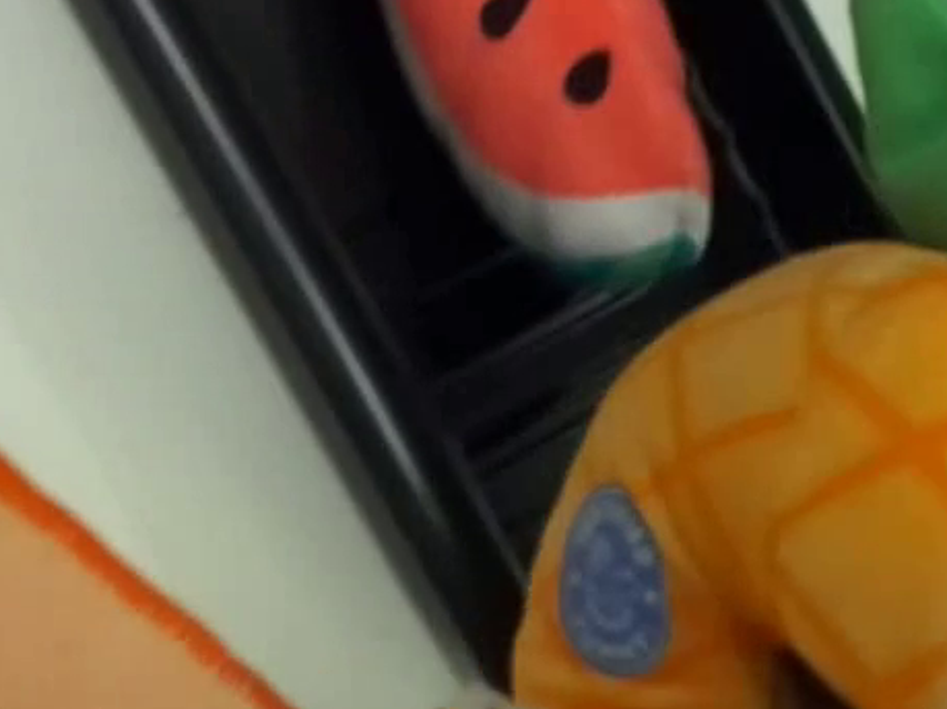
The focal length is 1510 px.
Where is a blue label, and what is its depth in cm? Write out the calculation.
Location: (613, 561)
Edge pixels: (601, 488), (621, 677)
Apparent span = sqrt((621 - 601)^2 + (677 - 488)^2) = 190 px
Real span: about 2.2 cm
Depth = focal length * real span / apparent span = 1510 * 2.2 / 190 = 17.5 cm
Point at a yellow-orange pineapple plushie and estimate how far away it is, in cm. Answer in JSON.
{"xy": [871, 489], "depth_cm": 15.4}
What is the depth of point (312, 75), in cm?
29.1
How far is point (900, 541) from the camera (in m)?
0.15
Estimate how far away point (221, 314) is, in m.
0.27
